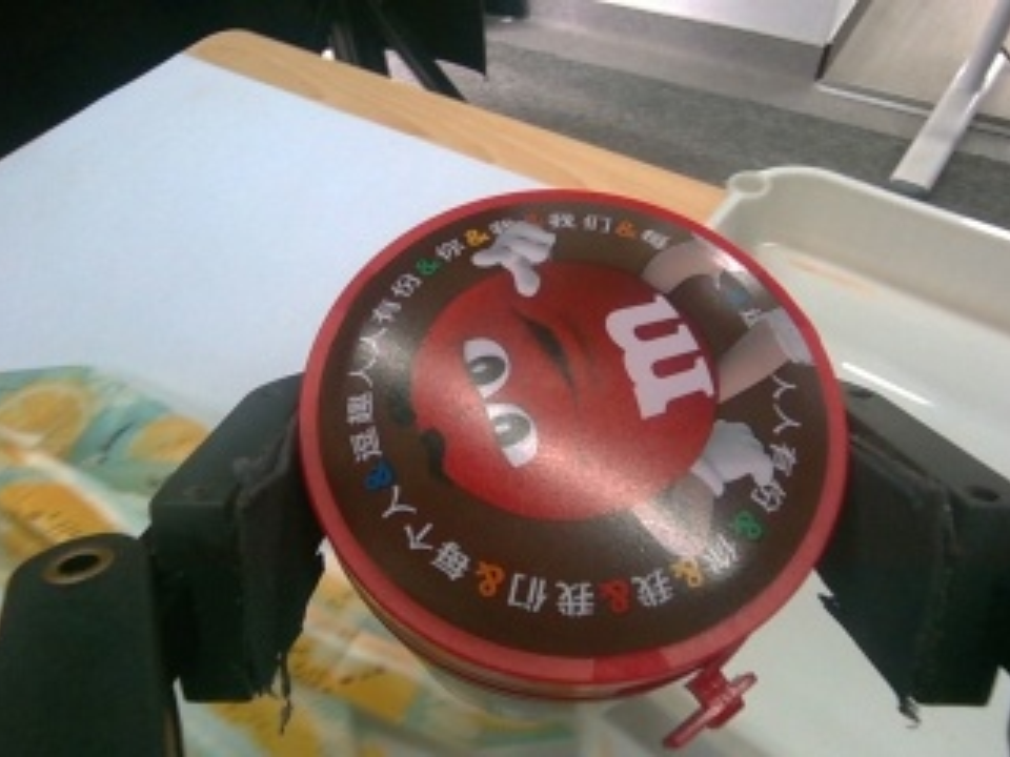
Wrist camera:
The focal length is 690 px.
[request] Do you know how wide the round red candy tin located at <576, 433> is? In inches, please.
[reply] 2.4 inches
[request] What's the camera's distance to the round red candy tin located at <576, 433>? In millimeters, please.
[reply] 79 millimeters
